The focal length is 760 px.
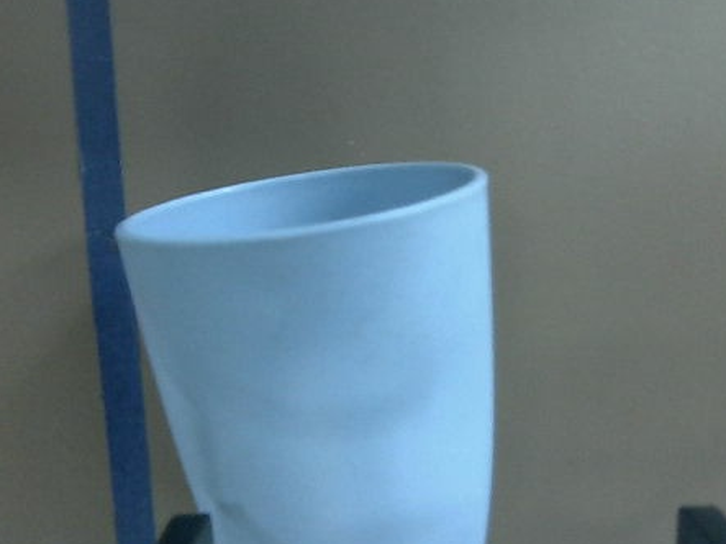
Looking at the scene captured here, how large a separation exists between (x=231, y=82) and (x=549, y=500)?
0.16 m

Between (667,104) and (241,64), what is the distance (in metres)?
0.13

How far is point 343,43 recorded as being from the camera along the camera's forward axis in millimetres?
205

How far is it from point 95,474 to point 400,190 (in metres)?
0.11

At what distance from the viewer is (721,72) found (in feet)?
0.75

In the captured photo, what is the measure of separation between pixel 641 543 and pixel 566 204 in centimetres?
11.4

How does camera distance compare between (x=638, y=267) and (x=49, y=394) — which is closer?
(x=49, y=394)

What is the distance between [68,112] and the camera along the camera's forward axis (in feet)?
0.63

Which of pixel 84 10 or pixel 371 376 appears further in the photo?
pixel 84 10

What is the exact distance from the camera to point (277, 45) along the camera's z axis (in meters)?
0.20

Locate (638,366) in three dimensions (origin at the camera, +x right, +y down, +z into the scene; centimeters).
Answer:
(8.6, 2.9, 23.7)

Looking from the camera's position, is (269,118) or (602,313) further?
(602,313)

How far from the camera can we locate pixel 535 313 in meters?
0.23

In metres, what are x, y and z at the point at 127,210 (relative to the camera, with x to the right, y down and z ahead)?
(-0.061, -0.016, 0.199)

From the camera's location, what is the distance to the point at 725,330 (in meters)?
0.24

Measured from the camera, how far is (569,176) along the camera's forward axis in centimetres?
22.4

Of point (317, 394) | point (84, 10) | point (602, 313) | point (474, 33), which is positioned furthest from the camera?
point (602, 313)

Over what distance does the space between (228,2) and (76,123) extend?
0.05 m

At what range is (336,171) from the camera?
0.673ft

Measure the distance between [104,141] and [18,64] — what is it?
2.7cm

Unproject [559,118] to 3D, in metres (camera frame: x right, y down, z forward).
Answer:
(0.058, -0.045, 0.221)

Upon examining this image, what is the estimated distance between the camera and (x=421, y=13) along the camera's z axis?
0.21 metres

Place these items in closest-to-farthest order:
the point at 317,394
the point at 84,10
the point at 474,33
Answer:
the point at 317,394, the point at 84,10, the point at 474,33
